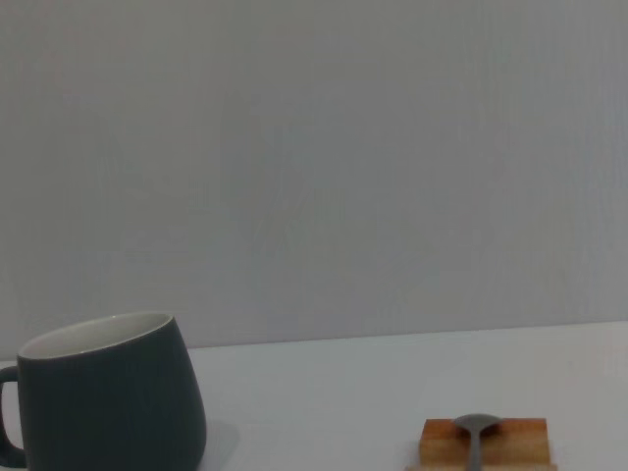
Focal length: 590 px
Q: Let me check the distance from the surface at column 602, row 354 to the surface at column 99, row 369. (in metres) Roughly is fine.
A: Roughly 0.35 metres.
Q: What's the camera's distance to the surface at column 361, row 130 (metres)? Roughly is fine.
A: Roughly 0.50 metres.
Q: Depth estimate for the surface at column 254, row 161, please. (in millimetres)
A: Roughly 523 millimetres.
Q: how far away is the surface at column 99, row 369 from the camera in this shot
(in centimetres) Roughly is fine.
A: Roughly 29 centimetres.
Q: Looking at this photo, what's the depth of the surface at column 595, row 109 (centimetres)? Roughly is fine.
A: Roughly 48 centimetres.
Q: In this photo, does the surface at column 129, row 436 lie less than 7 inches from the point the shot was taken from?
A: No.
